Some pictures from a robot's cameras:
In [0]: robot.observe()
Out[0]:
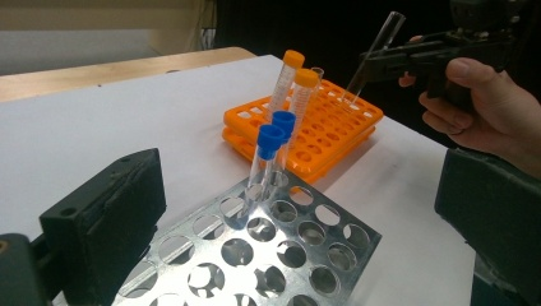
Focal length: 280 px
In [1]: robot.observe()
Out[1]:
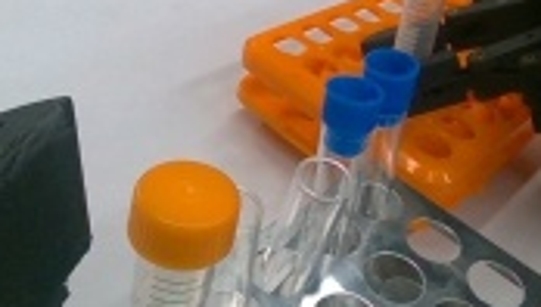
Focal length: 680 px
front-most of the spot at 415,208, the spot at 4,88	the spot at 415,208
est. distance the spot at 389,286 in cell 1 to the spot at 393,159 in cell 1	4.1 centimetres
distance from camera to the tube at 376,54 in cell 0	27.5 centimetres
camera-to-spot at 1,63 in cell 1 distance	35.8 centimetres
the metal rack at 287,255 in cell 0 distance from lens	16.3 centimetres
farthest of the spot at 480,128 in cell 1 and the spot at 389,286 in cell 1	the spot at 480,128 in cell 1
